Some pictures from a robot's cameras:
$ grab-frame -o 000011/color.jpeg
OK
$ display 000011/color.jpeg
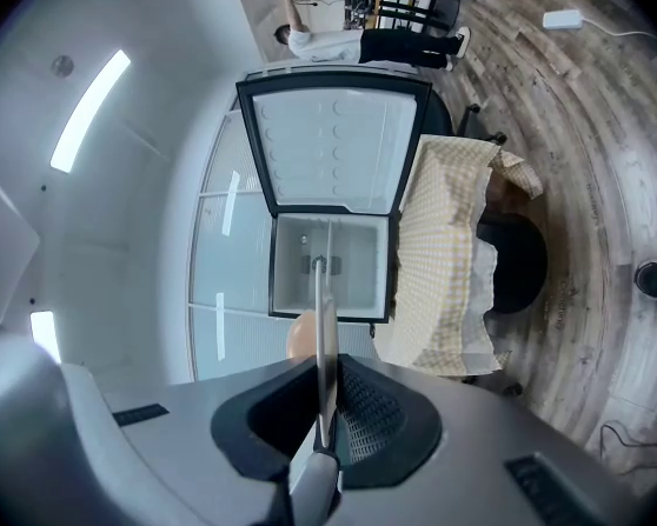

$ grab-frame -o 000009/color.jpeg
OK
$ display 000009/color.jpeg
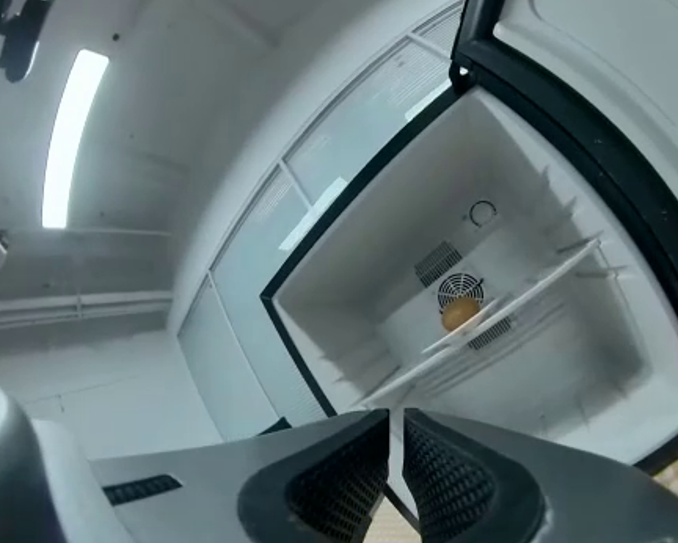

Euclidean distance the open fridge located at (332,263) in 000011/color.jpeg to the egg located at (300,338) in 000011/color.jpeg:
72 centimeters.
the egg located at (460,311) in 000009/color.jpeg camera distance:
28 centimeters.
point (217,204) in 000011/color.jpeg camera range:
152 centimeters.
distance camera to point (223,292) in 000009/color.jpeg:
184 centimeters.
